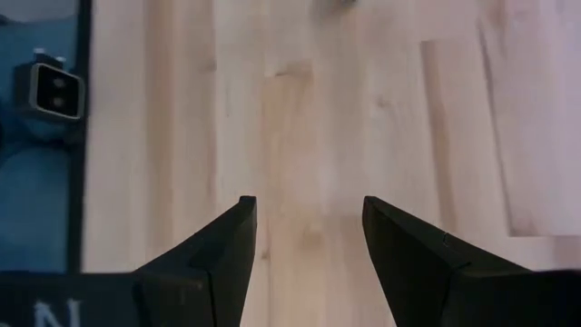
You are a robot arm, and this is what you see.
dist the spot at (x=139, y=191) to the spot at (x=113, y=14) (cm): 18.7
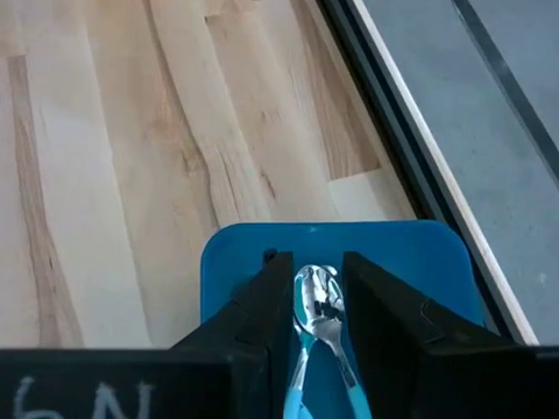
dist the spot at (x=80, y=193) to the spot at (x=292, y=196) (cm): 13.3
